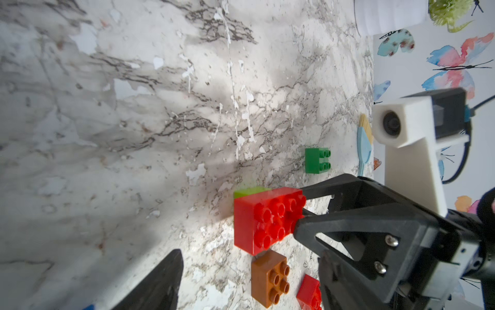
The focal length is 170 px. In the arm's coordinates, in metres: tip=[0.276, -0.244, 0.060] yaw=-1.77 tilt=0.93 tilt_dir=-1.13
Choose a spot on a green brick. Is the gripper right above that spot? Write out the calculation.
Green brick: at (317, 156)
Where the gripper would land: (203, 233)
Gap right in the image ~ 0.152 m
Gap up in the image ~ 0.055 m
Image right, in the arm's axes = (cos(yaw), sin(yaw)) = (cos(-1.77), sin(-1.77)) = (-0.198, -0.980)
Image up, in the arm's axes = (-sin(yaw), cos(yaw)) = (0.980, -0.198)
Move = gap right * image right + gap up * image up = 0.152 * (-0.198, -0.980) + 0.055 * (0.980, -0.198) = (0.024, -0.160) m
New position = tip + move = (0.276, -0.244) + (0.024, -0.160) = (0.300, -0.404) m
Distance to move = sqrt(0.024**2 + (-0.160)**2) = 0.162 m
Lined up (within 0.02 m)? 0.162 >= 0.02, so no
